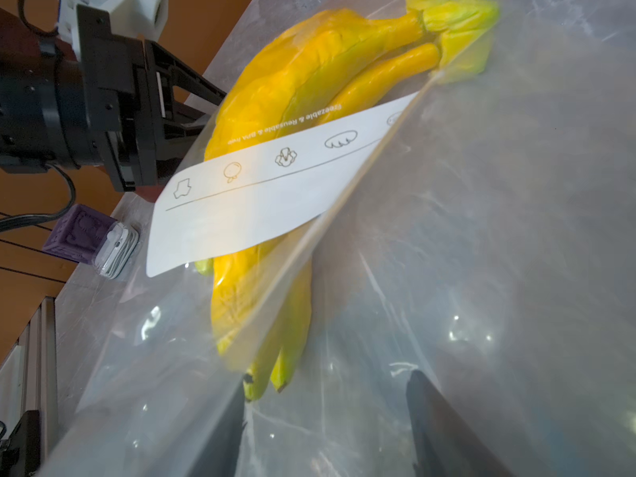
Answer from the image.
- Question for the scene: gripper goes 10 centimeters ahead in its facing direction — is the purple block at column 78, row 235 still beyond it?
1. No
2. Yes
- 2. Yes
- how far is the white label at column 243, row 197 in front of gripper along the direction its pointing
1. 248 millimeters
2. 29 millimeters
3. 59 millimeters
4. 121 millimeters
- 3. 59 millimeters
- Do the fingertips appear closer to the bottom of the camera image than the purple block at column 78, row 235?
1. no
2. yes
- 2. yes
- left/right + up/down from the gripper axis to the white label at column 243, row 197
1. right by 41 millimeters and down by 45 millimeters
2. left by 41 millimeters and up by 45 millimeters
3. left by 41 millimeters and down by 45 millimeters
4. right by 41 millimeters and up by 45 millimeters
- 2. left by 41 millimeters and up by 45 millimeters
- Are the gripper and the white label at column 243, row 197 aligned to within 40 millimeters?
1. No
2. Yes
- 1. No
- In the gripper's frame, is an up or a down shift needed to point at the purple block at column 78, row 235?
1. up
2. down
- 2. down
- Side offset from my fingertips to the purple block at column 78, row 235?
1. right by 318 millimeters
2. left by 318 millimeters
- 2. left by 318 millimeters
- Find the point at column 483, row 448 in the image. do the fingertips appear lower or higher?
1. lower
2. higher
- 2. higher
